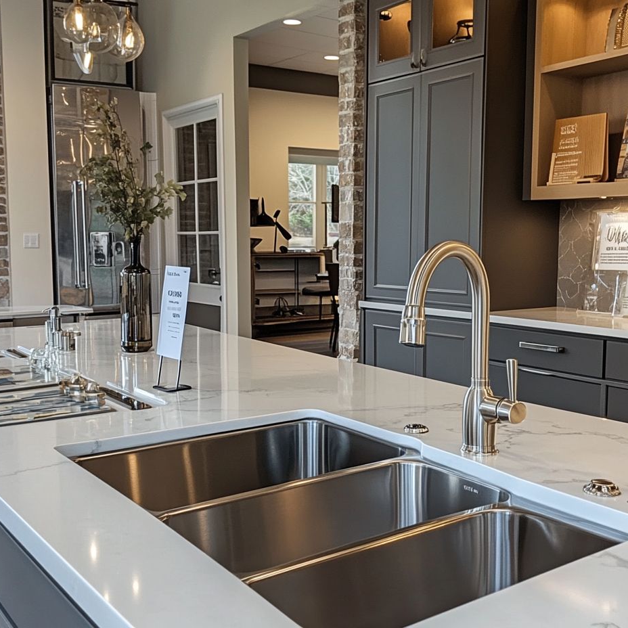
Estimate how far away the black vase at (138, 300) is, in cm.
246.1
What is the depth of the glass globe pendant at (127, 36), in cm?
286.3
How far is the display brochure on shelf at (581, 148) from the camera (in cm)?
339.5
